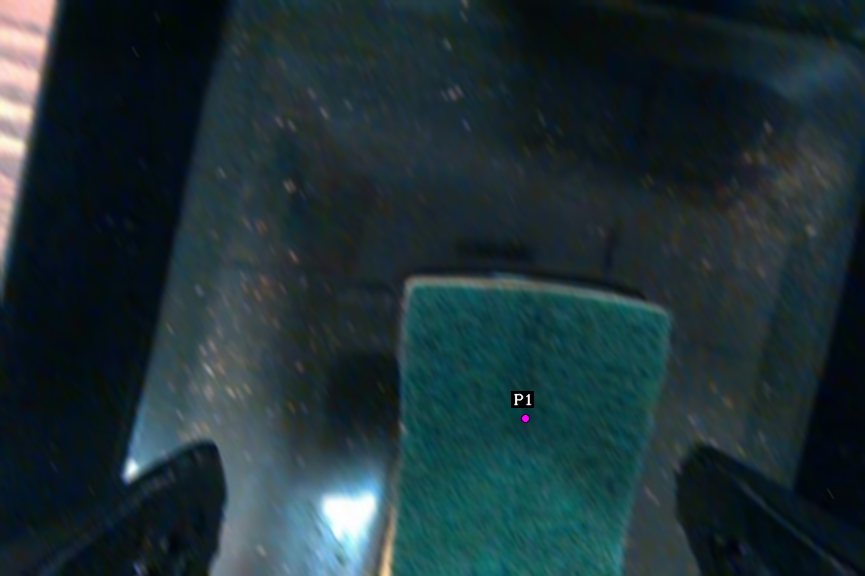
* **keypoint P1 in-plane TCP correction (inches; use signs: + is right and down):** [+0.6, -0.1]
